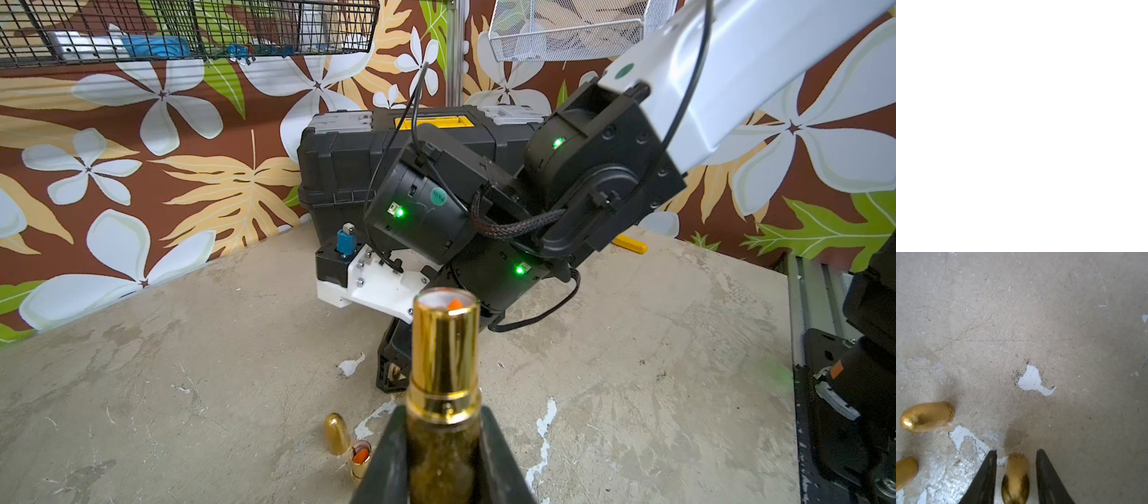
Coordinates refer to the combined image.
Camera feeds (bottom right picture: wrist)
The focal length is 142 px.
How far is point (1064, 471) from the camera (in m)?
0.109
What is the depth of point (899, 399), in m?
0.123
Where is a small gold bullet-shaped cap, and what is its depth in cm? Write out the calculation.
Location: (1016, 478)
Edges: (1003, 478), (1029, 478)
Size in the image = 1029 - 1003 = 26 px
Physical size ≈ 1.6 cm
Depth = focal length · physical size / size in the image = 142 · 1.6 / 26 = 8.7 cm
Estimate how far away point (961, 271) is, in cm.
13.8
